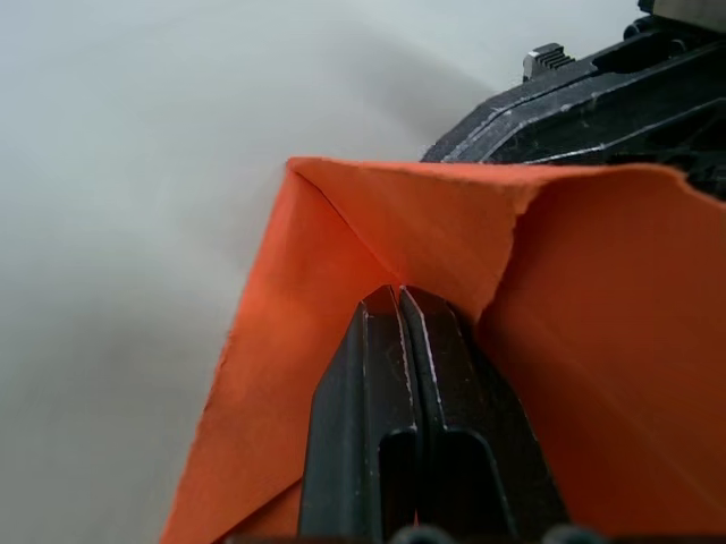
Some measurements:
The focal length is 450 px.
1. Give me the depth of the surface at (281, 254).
Approximately 10.8 centimeters.
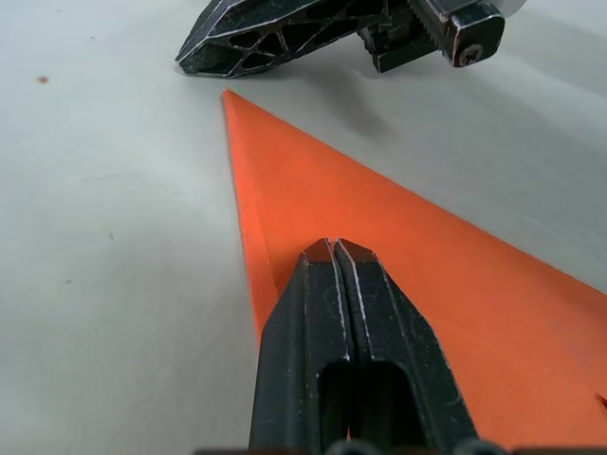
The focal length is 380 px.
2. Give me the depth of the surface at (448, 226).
Approximately 11.3 centimeters.
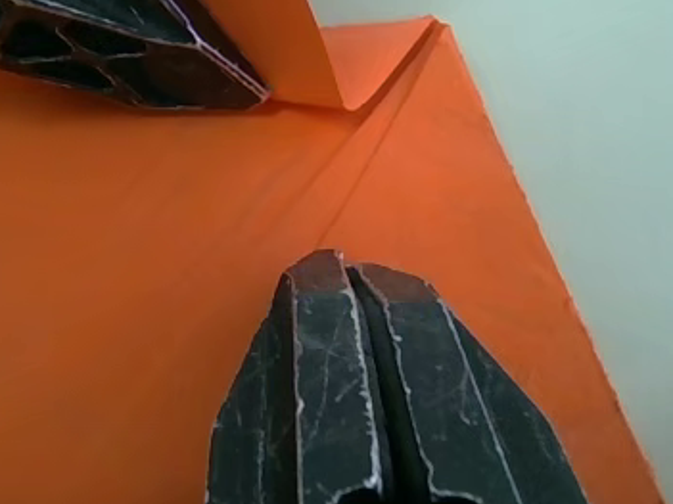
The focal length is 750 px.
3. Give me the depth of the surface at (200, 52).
Approximately 10.7 centimeters.
